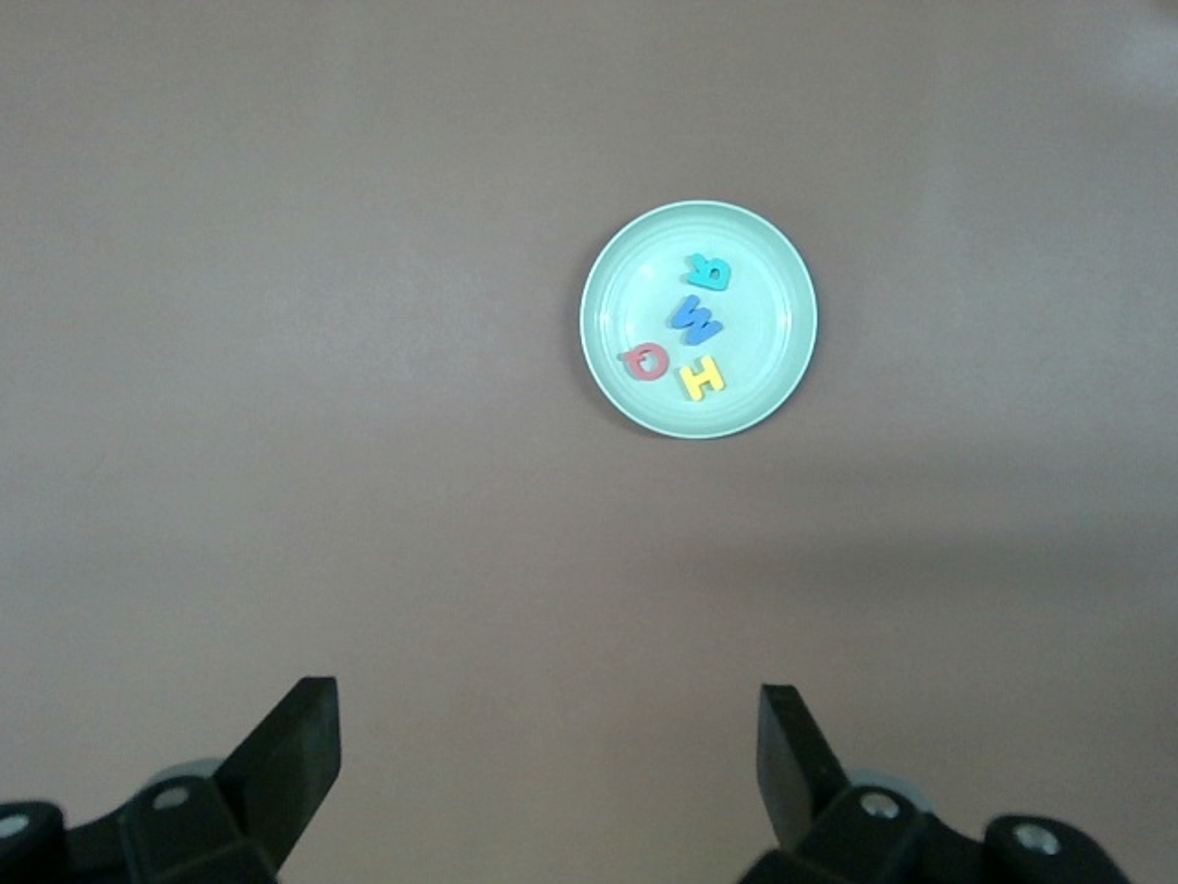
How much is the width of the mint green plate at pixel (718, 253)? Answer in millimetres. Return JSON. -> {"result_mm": 199}
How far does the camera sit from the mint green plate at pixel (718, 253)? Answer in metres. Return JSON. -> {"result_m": 0.615}
